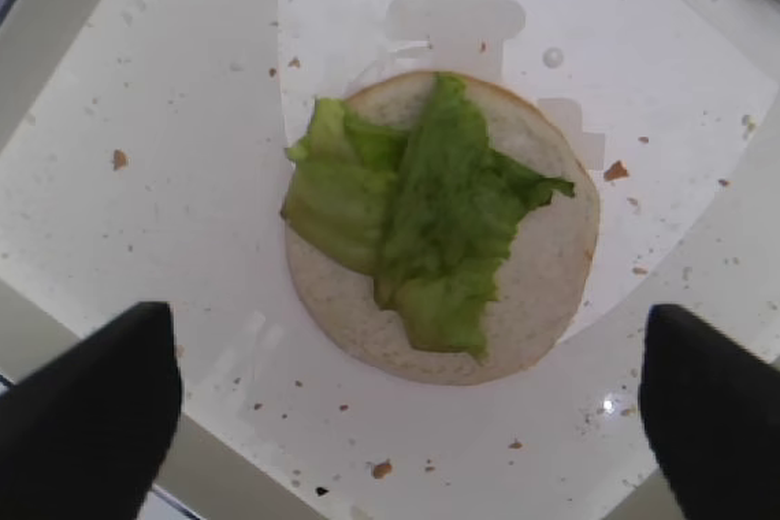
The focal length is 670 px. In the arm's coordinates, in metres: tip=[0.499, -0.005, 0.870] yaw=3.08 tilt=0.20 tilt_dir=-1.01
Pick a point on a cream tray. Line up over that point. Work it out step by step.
Cream tray: pixel (148, 110)
Where the gripper would land: (437, 236)
Error right in the image ≈ -0.092 m
Error up in the image ≈ 0.030 m
Image right, in the arm's axes = (cos(yaw), sin(yaw)) = (cos(3.08), sin(3.08)) = (-0.998, 0.062)
Image up, in the arm's axes = (-sin(yaw), cos(yaw)) = (-0.062, -0.998)
Move = error right × image right + error up × image up = -0.092 × (-0.998, 0.062) + 0.030 × (-0.062, -0.998) = (0.090, -0.036) m
Target = tip + move = (0.499, -0.005) + (0.090, -0.036) = (0.589, -0.041) m
Length of the move = √(0.090² + (-0.036)²) = 0.097 m
Lined up already (within 0.02 m)? 0.097 ≥ 0.02, so no
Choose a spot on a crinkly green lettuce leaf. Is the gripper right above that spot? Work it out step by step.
Crinkly green lettuce leaf: pixel (415, 212)
Where the gripper would land: (437, 236)
Error right in the image ≈ -0.005 m
Error up in the image ≈ 0.007 m
Image right, in the arm's axes = (cos(yaw), sin(yaw)) = (cos(3.08), sin(3.08)) = (-0.998, 0.062)
Image up, in the arm's axes = (-sin(yaw), cos(yaw)) = (-0.062, -0.998)
Move = error right × image right + error up × image up = -0.005 × (-0.998, 0.062) + 0.007 × (-0.062, -0.998) = (0.005, -0.007) m
Target = tip + move = (0.499, -0.005) + (0.005, -0.007) = (0.504, -0.012) m
Length of the move = √(0.005² + (-0.007)²) = 0.009 m
Lined up (within 0.02 m)? 0.009 < 0.02, so yes
